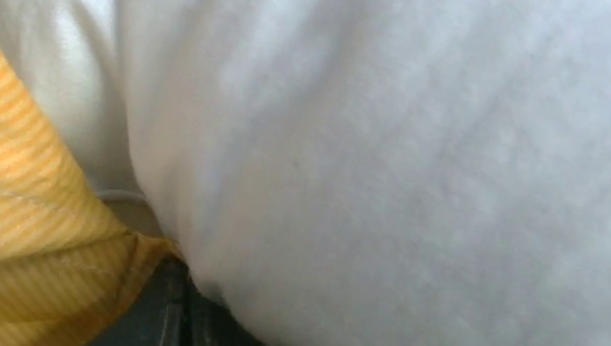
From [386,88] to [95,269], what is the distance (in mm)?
78

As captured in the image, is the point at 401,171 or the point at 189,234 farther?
the point at 189,234

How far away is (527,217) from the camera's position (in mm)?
76

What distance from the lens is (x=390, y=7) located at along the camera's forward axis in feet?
0.285

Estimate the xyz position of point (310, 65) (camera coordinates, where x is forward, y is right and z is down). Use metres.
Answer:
(0.091, 0.000, -0.016)

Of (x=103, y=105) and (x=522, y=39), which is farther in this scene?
(x=103, y=105)

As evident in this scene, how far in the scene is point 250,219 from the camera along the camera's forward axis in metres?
0.093

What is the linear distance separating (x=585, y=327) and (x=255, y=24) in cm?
6.1

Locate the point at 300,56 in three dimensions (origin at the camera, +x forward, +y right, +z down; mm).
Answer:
(92, -1, -17)

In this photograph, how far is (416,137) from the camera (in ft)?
0.267

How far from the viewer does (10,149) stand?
0.328ft

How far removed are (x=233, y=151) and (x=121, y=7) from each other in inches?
1.50

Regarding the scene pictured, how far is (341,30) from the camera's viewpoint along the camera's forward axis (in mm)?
90

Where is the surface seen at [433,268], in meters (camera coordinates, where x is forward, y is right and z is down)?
(0.080, 0.016, 0.012)

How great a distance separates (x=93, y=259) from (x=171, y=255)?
0.019 meters

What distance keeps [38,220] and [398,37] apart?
72mm

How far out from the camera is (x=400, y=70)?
3.31 inches

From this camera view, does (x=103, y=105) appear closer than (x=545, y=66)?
No

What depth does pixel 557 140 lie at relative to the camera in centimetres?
7.6

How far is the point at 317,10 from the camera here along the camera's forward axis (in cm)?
9.3
